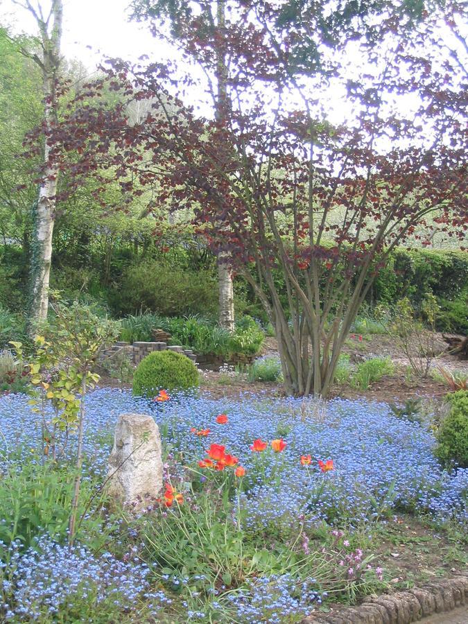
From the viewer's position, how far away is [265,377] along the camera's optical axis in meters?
8.73

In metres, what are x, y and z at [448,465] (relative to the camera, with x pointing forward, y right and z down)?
(4.33, 1.49, 1.06)

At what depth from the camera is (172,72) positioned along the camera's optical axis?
21.4ft

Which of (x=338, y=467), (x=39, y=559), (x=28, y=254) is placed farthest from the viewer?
(x=28, y=254)

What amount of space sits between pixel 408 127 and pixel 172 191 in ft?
8.54

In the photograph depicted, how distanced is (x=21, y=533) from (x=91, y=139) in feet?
17.0

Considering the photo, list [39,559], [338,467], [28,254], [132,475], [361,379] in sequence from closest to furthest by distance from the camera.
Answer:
1. [39,559]
2. [132,475]
3. [338,467]
4. [361,379]
5. [28,254]

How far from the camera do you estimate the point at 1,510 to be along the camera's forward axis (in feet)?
8.93

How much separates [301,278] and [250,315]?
1.34 metres

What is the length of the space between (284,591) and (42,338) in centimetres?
159

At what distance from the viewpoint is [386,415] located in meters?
5.88

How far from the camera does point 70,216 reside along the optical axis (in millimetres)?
12523

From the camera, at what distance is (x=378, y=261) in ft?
23.3

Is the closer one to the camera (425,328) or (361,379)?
(361,379)

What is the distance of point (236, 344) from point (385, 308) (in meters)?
5.13

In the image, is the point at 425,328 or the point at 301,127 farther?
the point at 425,328

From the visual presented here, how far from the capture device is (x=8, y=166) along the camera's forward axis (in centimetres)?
1218

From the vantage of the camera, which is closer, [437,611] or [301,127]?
[437,611]

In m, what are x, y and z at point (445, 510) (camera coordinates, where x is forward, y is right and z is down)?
(3.66, 1.24, 1.16)

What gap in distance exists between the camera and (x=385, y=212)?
6.89 metres

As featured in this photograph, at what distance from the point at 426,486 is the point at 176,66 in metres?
4.85

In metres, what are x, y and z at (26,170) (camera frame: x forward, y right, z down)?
(11.91, -3.97, -2.71)

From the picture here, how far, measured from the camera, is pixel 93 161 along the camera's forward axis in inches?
256
